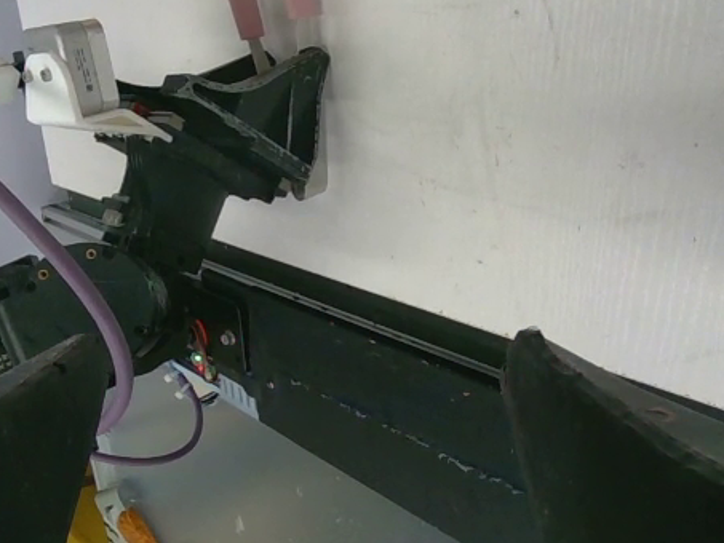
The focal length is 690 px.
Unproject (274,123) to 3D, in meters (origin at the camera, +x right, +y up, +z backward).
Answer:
(-0.051, 0.085, -0.395)

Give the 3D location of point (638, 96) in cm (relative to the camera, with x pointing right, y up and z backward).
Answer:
(12.1, 7.7, -31.2)

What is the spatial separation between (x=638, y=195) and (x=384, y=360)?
0.702ft

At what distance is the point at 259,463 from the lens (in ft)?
2.125

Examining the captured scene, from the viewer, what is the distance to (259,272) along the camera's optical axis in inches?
22.13

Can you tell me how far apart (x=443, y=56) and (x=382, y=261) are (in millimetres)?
138

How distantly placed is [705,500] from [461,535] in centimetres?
43.1

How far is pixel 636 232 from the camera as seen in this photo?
332mm

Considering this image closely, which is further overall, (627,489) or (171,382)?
(171,382)

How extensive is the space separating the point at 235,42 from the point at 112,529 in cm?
82.9

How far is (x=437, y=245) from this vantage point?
1.367 ft

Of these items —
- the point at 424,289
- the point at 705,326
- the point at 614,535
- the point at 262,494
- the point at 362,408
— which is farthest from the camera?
the point at 262,494

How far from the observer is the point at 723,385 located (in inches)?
12.91

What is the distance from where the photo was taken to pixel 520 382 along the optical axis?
0.467 ft

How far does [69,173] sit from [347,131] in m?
0.448

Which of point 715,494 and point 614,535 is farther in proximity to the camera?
point 614,535

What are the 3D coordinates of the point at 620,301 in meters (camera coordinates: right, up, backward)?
(0.126, -0.014, -0.348)

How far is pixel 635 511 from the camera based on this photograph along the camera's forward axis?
94mm

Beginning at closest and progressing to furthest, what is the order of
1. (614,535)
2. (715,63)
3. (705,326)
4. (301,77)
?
(614,535), (715,63), (705,326), (301,77)

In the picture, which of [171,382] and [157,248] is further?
[171,382]

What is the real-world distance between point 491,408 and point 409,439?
0.081m

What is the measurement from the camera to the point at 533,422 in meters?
0.136

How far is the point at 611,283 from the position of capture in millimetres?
348
